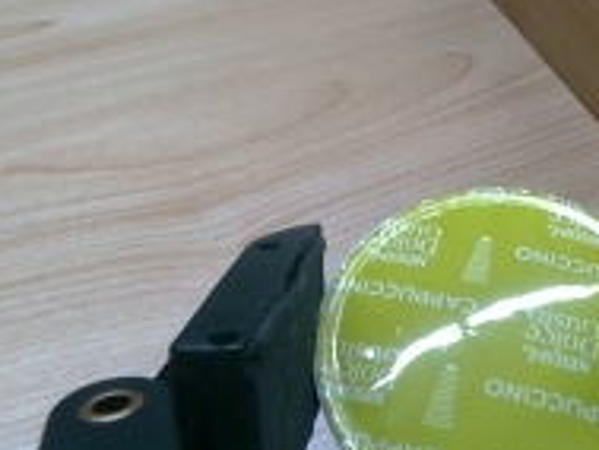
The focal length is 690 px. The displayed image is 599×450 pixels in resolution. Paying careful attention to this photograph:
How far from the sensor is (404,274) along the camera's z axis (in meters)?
0.09

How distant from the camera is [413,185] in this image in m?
0.19

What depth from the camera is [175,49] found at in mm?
224

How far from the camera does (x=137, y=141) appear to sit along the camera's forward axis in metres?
0.20

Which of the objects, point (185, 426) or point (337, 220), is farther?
point (337, 220)

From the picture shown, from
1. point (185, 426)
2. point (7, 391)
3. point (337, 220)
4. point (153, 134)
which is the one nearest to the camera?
point (185, 426)

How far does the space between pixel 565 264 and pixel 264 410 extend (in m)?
0.04

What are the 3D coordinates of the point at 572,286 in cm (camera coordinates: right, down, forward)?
(3.4, 0.8, 8.2)

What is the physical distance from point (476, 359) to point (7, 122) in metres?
0.17

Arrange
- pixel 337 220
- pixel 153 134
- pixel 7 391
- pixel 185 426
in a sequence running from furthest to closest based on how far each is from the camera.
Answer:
pixel 153 134
pixel 337 220
pixel 7 391
pixel 185 426

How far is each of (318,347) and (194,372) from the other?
19 mm

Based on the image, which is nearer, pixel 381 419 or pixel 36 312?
pixel 381 419

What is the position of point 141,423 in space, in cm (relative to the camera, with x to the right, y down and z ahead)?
(-1.4, 1.8, 6.7)

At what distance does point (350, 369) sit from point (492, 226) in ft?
0.09

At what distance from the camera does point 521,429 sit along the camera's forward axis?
73 mm

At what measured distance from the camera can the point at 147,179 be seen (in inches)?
7.56

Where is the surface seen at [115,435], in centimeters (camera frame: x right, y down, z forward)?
(-1.6, 1.9, 6.5)

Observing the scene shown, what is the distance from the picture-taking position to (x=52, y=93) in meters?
0.21

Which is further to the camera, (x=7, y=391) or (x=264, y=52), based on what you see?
(x=264, y=52)

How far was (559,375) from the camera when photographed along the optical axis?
0.08m

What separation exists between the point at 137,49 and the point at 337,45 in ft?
0.20

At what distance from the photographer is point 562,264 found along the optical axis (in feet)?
0.28

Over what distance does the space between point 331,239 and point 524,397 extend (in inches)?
4.11
